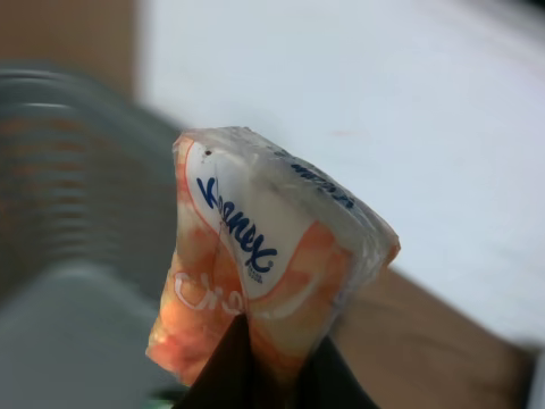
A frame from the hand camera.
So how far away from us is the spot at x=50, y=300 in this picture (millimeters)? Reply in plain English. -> The camera sees the spot at x=50, y=300 at a depth of 402 millimeters.
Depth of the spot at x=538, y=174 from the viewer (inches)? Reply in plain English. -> Measured from the camera, the spot at x=538, y=174 is 16.1 inches away.
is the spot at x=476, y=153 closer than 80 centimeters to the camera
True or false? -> True.
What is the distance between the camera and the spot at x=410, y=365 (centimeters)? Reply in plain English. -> The range from the camera to the spot at x=410, y=365 is 51.3 centimeters.
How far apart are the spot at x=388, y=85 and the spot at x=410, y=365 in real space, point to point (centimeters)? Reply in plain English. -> The spot at x=410, y=365 lies at a distance from the spot at x=388, y=85 of about 37.7 centimeters.
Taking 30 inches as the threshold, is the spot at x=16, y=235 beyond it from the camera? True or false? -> False.
